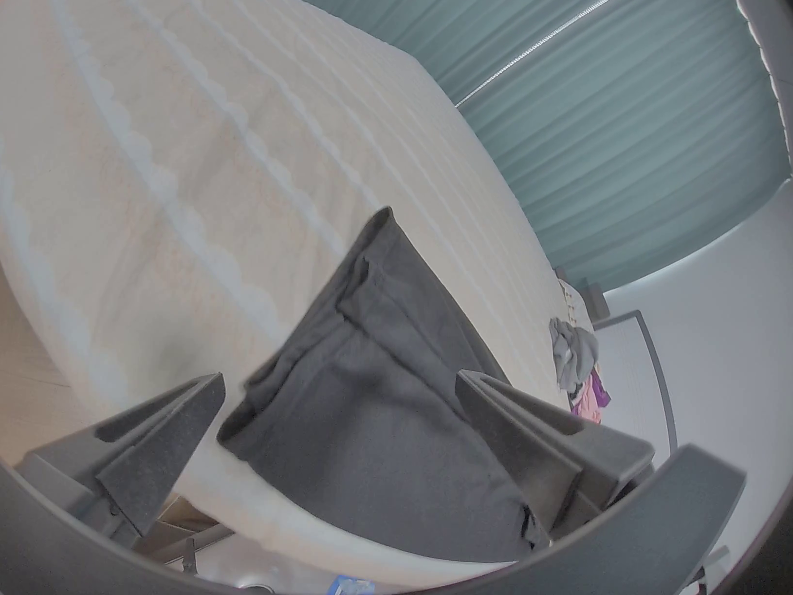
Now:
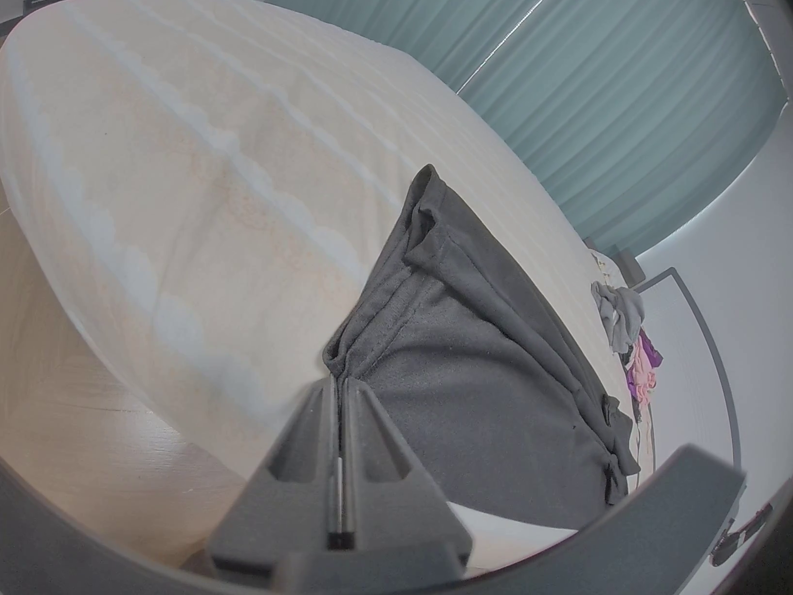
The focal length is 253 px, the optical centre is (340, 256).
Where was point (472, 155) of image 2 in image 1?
[450, 182]
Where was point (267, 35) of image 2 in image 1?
[254, 32]
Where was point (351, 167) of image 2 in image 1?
[297, 209]
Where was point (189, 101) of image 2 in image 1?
[138, 129]
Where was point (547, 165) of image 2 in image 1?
[535, 190]
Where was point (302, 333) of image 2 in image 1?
hidden
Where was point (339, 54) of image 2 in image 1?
[331, 58]
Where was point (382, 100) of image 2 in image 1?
[363, 118]
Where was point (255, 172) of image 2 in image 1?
[189, 221]
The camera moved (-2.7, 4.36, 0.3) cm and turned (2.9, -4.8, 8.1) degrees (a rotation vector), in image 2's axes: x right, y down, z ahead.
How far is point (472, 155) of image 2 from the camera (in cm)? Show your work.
In image 1: (450, 182)
Lens distortion: too large to triangulate
Depth by eye ≈ 41.5 cm
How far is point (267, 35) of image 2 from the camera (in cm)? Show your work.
In image 1: (254, 32)
Lens distortion: too large to triangulate
Depth by eye ≈ 26.0 cm
